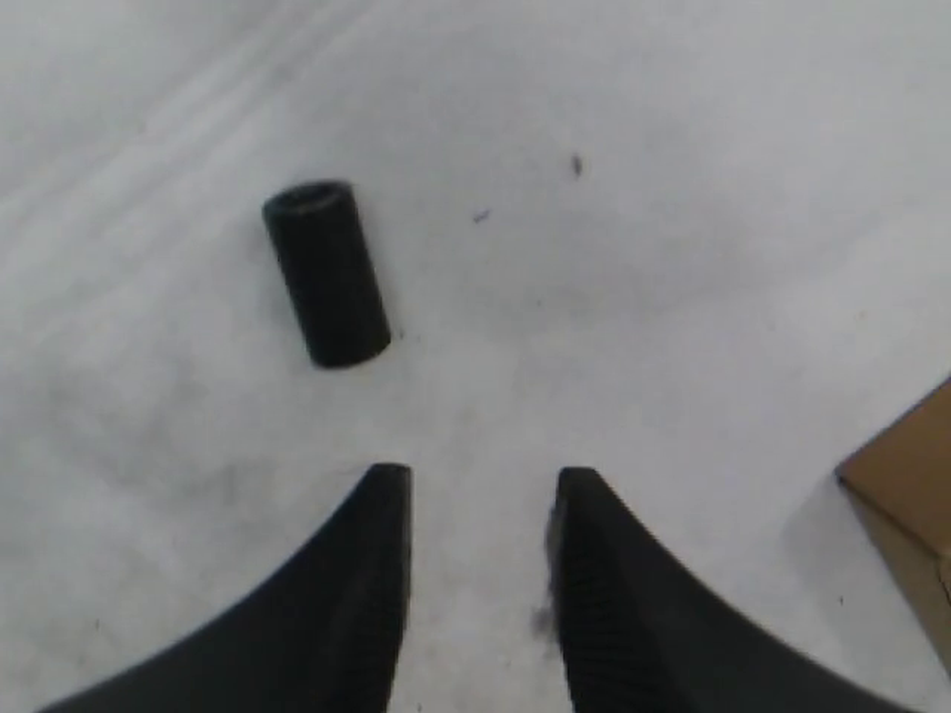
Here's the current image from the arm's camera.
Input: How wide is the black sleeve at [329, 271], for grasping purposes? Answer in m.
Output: 0.018 metres
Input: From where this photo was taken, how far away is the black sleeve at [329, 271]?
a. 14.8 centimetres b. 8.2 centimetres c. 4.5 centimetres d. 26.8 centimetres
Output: a
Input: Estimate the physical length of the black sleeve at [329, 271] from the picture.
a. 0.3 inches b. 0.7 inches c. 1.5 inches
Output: c
